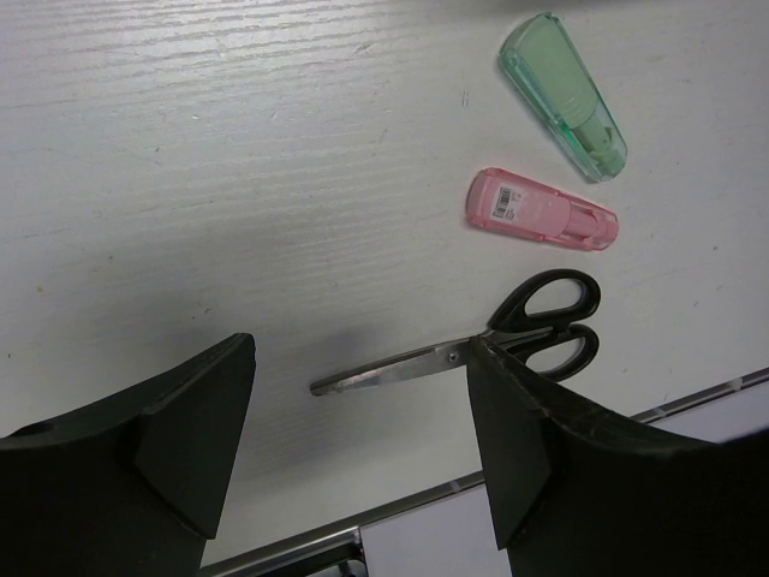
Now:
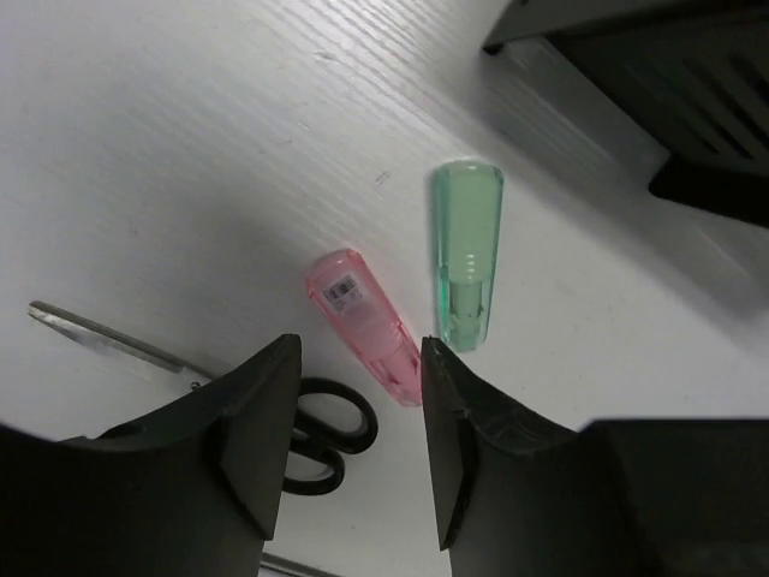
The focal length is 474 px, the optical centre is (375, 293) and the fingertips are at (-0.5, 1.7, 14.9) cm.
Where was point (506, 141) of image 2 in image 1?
out of view
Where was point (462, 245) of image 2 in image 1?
[561, 95]
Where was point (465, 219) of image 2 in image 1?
[551, 72]
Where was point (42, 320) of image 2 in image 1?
[345, 387]
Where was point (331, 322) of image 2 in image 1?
[511, 232]
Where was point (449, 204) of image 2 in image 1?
[532, 72]
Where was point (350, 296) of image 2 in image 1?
[512, 201]
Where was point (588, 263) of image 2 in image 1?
[662, 21]
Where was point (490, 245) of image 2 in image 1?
[582, 75]
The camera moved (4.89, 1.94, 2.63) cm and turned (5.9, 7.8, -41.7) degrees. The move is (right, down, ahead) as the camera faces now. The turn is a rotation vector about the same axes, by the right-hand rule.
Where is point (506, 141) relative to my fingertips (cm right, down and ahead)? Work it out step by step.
In image 1: out of view, so can't triangulate
Estimated depth ≈ 19.3 cm
Right of the camera = (x - centre x) × depth / focal length = (506 - 375) × 19.3 / 474 = 5.3 cm
Down from the camera = (y - centre y) × depth / focal length = (141 - 293) × 19.3 / 474 = -6.2 cm
Offset = (right, down, depth) - fingertips = (5.3, -6.2, 19.3) - (-0.5, 1.7, 14.9) = (5.8, -7.9, 4.4) cm
Between the fingers? no
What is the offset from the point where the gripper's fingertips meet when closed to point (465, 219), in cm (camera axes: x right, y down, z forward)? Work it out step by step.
In image 1: (551, 72)
Lens distortion: small
With the camera's turn undone = (551, 72) rotated by (-5.9, -7.8, 41.7) degrees = (559, 271)
Parallax in x = 559 - 465 = 94 px
Pixels from centre = 559 - 375 = 184 px
Depth = (focal length × move right - pixels from centre × move ahead) / parallax = (474 × 4.89 - 184 × 2.63) / 94 = (2317.86 - 483.92) / 94 = 1833.94 / 94 = 19.5 cm
Right of the camera = (x - centre x) × depth / focal length = (465 - 375) × 19.5 / 474 = 3.7 cm
Down from the camera = (y - centre y) × depth / focal length = (219 - 293) × 19.5 / 474 = -3.0 cm
Offset = (right, down, depth) - fingertips = (3.7, -3.0, 19.5) - (-0.5, 1.7, 14.9) = (4.2, -4.7, 4.6) cm
Between the fingers? no
